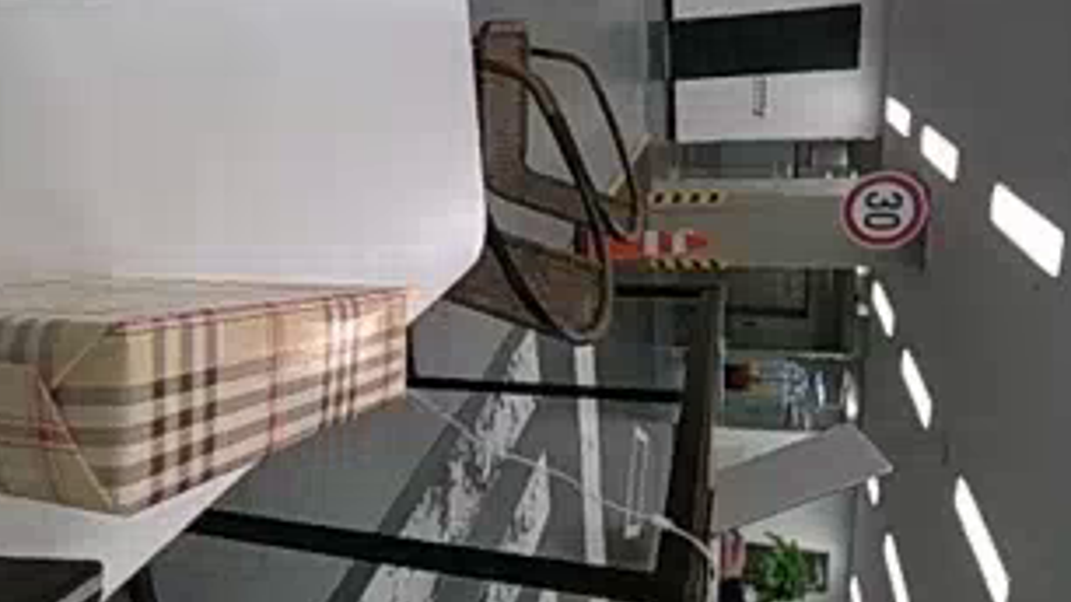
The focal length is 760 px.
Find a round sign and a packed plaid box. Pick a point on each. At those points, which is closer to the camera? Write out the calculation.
Round sign: at (887, 204), depth ≈ 435.0 cm
Packed plaid box: at (82, 393), depth ≈ 11.7 cm
Depths: 11.7 < 435.0
Closer to the camera: packed plaid box
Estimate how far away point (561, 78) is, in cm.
485.9
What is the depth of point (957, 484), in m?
5.892
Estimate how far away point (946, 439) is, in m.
6.228
